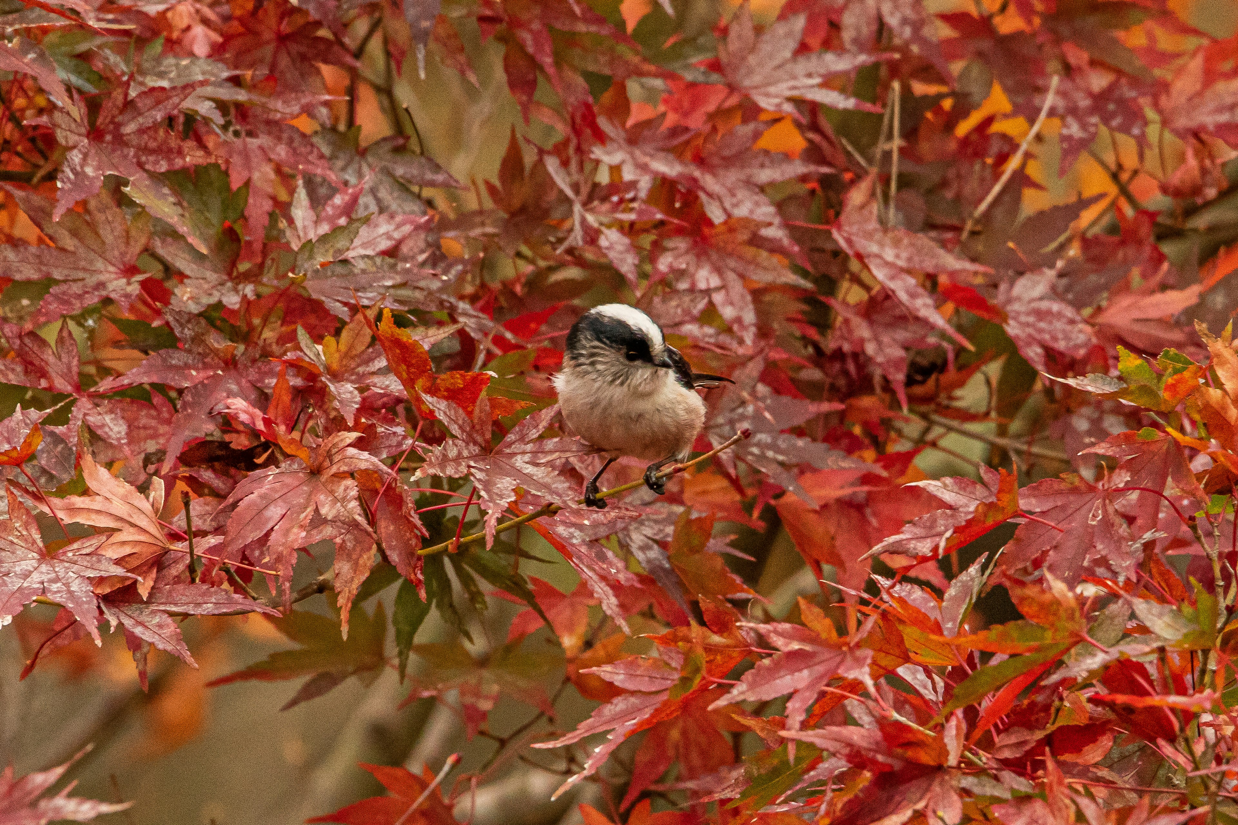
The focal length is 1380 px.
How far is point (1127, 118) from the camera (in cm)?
53.4
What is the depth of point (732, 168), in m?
0.47
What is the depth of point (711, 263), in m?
0.46
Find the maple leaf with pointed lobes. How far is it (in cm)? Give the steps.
Position in the image: (712, 171)
Edges: (595, 146), (828, 171)
Span in the image = √((828 - 595)² + (171 - 146)²) = 234 px
Real span ≈ 7.8 cm
Depth = focal length × real span / span in the image = 1380 × 7.8 / 234 = 46.0 cm
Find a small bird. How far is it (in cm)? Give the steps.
Position in the image: (630, 392)
Edges: (595, 308), (665, 491)
Span in the image = √((665 - 595)² + (491 - 308)²) = 196 px
Real span ≈ 5.6 cm
Depth = focal length × real span / span in the image = 1380 × 5.6 / 196 = 39.4 cm
